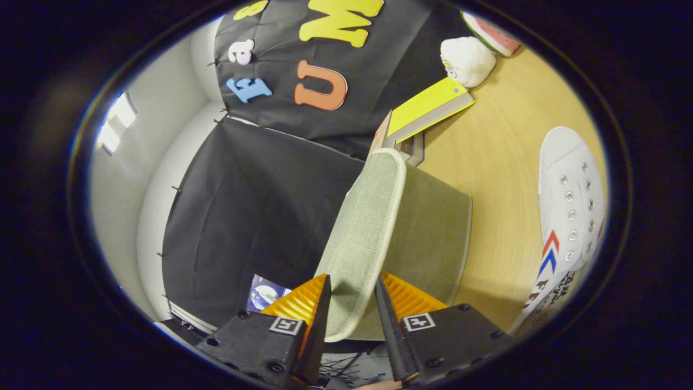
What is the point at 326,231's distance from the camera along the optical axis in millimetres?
1055

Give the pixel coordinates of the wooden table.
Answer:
[498,157]

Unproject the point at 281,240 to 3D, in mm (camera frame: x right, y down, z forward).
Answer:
(-437, 294, 1004)

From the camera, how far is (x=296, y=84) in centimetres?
69.0

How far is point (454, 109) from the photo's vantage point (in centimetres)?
31.5

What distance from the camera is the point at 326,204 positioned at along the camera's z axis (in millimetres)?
1072

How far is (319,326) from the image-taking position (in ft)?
0.225

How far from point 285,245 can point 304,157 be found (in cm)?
65.8

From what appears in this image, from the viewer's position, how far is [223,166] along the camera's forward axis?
101.6 centimetres

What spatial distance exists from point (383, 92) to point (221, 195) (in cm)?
122.1

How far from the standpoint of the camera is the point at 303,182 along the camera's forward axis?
1.070 meters

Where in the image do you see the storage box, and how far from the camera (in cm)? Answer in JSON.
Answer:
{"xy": [433, 233], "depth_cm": 17.9}

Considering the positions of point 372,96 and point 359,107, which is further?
point 359,107

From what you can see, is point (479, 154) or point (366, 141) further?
point (366, 141)

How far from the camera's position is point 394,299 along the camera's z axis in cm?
9.1

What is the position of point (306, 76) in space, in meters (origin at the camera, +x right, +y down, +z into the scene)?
(-0.223, -0.693, 0.621)

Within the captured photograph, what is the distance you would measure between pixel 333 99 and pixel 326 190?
0.624 meters

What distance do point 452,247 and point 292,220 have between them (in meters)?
0.985

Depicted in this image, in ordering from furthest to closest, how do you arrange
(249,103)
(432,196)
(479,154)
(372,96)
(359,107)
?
(249,103) > (359,107) > (372,96) > (479,154) > (432,196)
